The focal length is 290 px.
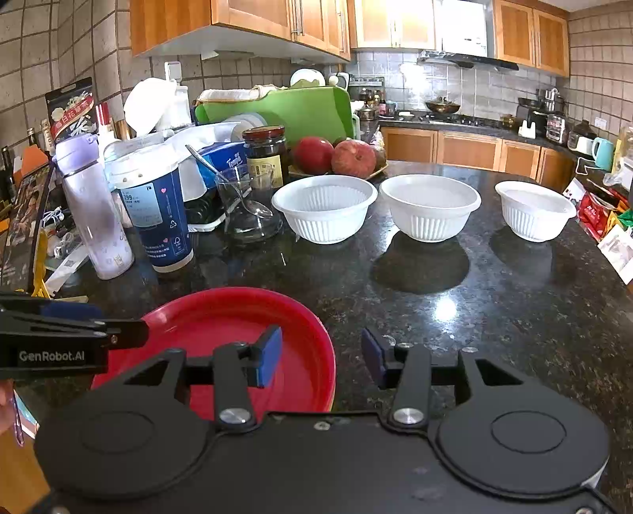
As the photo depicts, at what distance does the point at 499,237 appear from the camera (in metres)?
0.35

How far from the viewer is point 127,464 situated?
0.114ft

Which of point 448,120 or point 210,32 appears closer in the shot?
point 210,32

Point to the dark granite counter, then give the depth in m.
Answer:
(493, 308), 0.246 m

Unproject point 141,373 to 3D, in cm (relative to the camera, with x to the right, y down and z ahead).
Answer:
(-5.4, 3.3, 7.1)

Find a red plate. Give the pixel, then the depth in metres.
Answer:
[221, 316], 0.251 metres

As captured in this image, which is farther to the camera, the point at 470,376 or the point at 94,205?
the point at 94,205

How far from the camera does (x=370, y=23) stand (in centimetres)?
199.1

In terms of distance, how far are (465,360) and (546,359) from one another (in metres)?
0.19

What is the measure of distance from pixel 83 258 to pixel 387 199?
0.46 meters

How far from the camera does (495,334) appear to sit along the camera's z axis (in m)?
0.22

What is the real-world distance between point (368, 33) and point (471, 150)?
140.8 cm

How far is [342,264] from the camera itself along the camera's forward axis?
1.064ft

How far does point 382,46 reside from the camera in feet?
6.91

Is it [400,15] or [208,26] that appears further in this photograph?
[400,15]

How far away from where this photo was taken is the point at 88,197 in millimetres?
268

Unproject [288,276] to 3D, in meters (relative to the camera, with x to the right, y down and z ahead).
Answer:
(-0.038, 0.017, 0.313)

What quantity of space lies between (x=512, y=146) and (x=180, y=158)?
8.631 feet

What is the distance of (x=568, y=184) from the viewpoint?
200.5 centimetres
